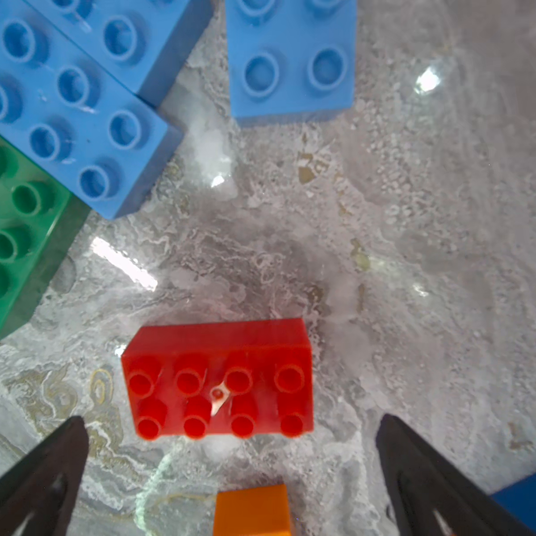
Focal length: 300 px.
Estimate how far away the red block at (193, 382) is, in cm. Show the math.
True span: about 6.0 cm
Opposite edges: (127, 386), (311, 376)
Span in the image = sqrt((311 - 127)^2 + (386 - 376)^2) = 184 px
Distance from the camera = focal length * true span / span in the image = 300 * 6.0 / 184 = 9.8 cm
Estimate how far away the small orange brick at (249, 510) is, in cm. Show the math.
True span: about 3.2 cm
Opposite edges: (215, 510), (289, 510)
Span in the image = 289 - 215 = 74 px
Distance from the camera = focal length * true span / span in the image = 300 * 3.2 / 74 = 13.0 cm
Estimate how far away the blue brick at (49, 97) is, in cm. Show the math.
True span: about 3.2 cm
Opposite edges: (12, 144), (84, 53)
Span in the image = sqrt((84 - 12)^2 + (144 - 53)^2) = 116 px
Distance from the camera = focal length * true span / span in the image = 300 * 3.2 / 116 = 8.3 cm
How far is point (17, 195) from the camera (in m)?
0.09
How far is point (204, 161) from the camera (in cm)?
10.2
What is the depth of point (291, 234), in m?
0.11
